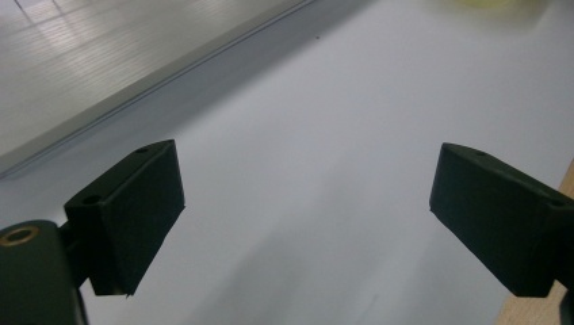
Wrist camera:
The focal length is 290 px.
what's the real distance pixel <156, 234> to pixel <202, 282>
Roughly is fine. Tell me briefly.
roughly 0.07 metres
what's the real distance pixel <517, 30> to pixel <524, 206>
Roughly is fine. Tell me briefly.
roughly 0.29 metres
what's the real distance pixel <164, 132> to pixel <523, 268>
Roughly is fine. Tell me briefly.
roughly 0.19 metres
Is the gap between the camera and pixel <524, 206> smaller than 0.029 metres? True or false?
false
Pixel <164, 132> and pixel <156, 234>: which is further from the camera? Answer in a sentence.
Pixel <164, 132> is more distant.
Could you estimate how far pixel <523, 268> is from the camera? Roughly is fine. Tell me briefly.
Looks like 0.07 metres.
What's the z-distance of pixel <517, 30> from the camera? Roughly is fine. Answer in a sentence.
Pixel <517, 30> sits about 0.27 metres away.
Work out how far pixel <202, 282> is from the camera's viewpoint. Roughly is fine. Tell me briefly.
About 0.14 metres.
